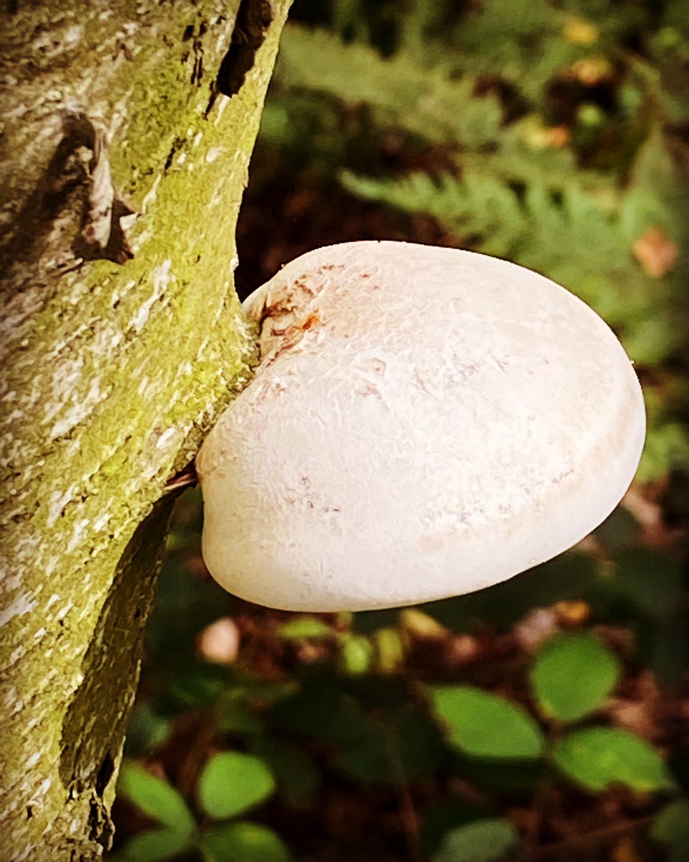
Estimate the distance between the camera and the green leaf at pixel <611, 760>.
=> 631 millimetres
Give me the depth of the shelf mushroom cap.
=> 362 millimetres
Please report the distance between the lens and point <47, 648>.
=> 369 millimetres
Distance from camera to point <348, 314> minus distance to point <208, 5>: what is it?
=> 53 millimetres
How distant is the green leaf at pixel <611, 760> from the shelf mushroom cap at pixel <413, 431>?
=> 325 millimetres
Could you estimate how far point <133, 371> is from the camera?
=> 358 millimetres
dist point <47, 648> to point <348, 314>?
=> 121 millimetres
